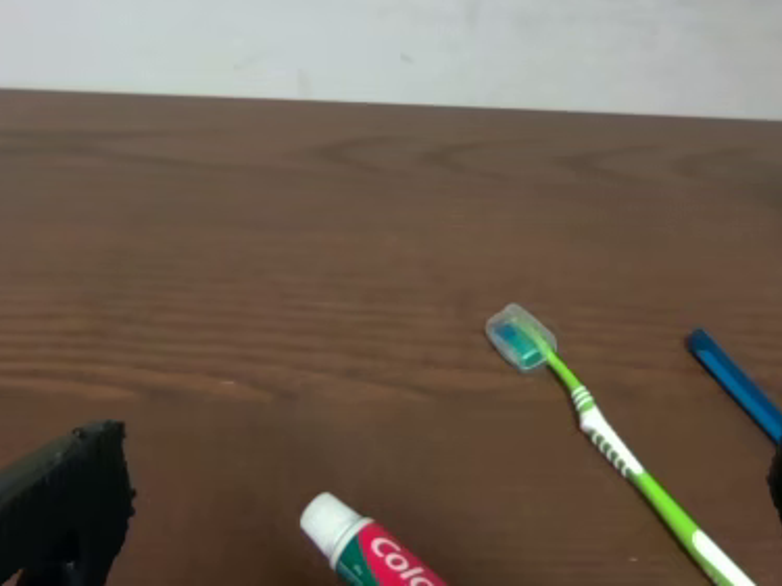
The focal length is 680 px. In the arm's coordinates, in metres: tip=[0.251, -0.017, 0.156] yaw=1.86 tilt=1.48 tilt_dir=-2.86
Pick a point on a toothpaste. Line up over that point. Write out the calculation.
Toothpaste: pixel (374, 551)
Where the gripper would land: below the picture
Gap right in the picture ≈ -0.008 m
Gap up in the picture ≈ 0.074 m
Picture right, in the arm's axes = (cos(yaw), sin(yaw)) = (cos(1.86), sin(1.86)) = (-0.285, 0.958)
Picture up, in the arm's axes = (-sin(yaw), cos(yaw)) = (-0.958, -0.285)
Move = gap right × picture right + gap up × picture up = -0.008 × (-0.285, 0.958) + 0.074 × (-0.958, -0.285) = (-0.069, -0.029) m
Goal = tip + move = (0.251, -0.017) + (-0.069, -0.029) = (0.182, -0.046) m
Length of the move = √((-0.069)² + (-0.029)²) = 0.075 m
Lined up to begin with (within 0.02 m)? 0.075 ≥ 0.02, so no
